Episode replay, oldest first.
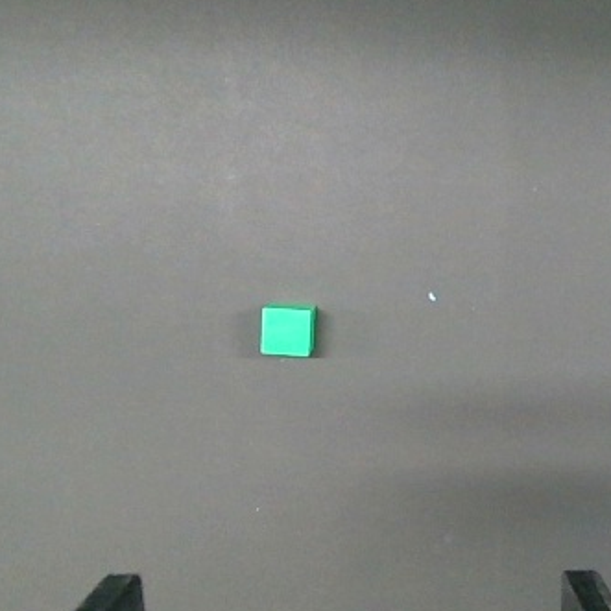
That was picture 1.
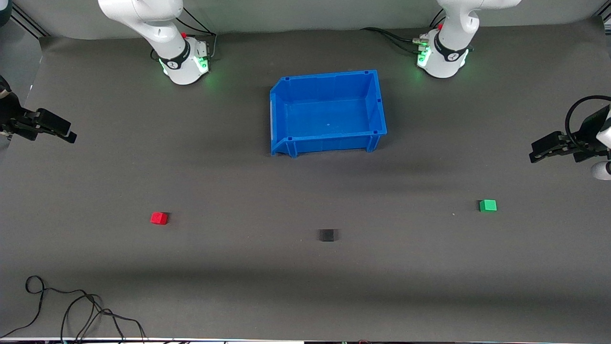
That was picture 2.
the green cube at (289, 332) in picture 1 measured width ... 4.4 cm
